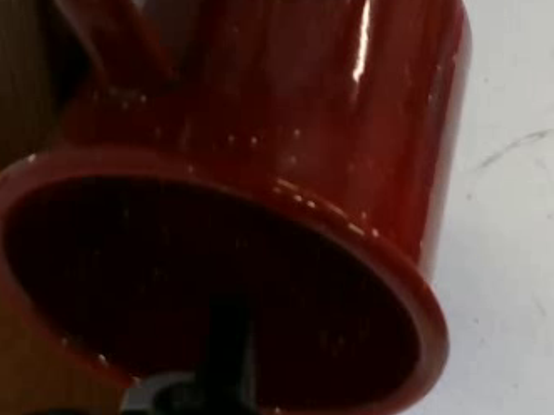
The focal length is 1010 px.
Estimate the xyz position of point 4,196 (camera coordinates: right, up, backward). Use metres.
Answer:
(-0.052, 0.002, -0.195)

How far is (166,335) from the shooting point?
0.831 ft

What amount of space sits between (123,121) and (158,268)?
0.08 metres

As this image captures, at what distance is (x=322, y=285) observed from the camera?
0.25 meters

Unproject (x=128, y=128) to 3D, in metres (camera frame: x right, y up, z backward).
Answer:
(-0.027, 0.015, -0.186)

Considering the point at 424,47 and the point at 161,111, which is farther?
the point at 424,47

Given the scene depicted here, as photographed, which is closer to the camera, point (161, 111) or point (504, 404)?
point (161, 111)

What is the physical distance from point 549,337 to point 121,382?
13.2cm

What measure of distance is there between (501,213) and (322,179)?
6.04 inches

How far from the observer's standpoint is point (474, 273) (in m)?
0.31

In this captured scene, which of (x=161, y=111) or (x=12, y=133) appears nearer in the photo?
(x=161, y=111)

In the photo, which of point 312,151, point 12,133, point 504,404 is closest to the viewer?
point 312,151

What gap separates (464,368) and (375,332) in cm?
7.5

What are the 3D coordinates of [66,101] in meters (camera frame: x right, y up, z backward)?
(-0.047, 0.024, -0.225)

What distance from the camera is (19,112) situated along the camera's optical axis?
0.23 meters

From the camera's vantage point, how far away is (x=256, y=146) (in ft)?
0.60

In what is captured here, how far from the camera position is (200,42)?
197 mm

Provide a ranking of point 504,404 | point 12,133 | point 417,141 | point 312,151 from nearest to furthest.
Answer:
point 312,151 → point 417,141 → point 12,133 → point 504,404

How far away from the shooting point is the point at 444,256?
315mm

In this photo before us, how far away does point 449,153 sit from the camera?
227 mm

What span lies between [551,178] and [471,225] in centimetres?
3.3

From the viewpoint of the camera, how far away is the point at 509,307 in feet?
1.01

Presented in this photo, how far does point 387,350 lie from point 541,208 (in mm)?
120
